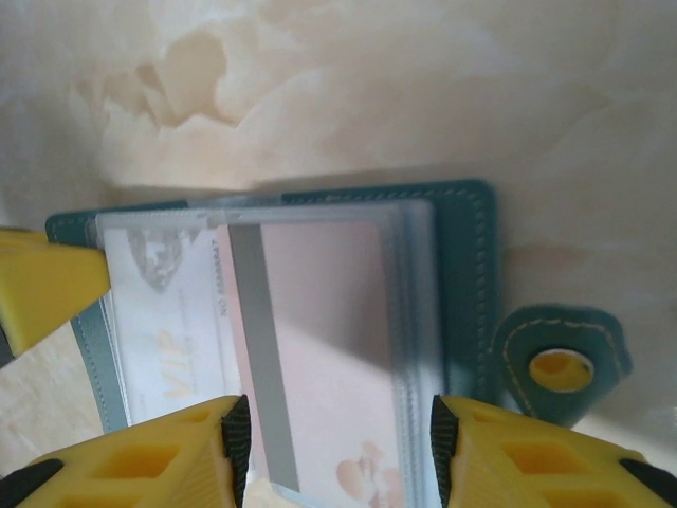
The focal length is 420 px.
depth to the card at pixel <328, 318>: 0.11 metres.
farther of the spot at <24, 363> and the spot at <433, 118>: The spot at <24, 363>.
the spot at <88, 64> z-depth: 0.15 metres.
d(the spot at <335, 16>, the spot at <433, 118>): 0.04 metres.
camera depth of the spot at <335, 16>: 0.10 metres.
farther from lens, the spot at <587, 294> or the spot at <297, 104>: The spot at <297, 104>.
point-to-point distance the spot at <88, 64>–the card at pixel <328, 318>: 0.13 metres.
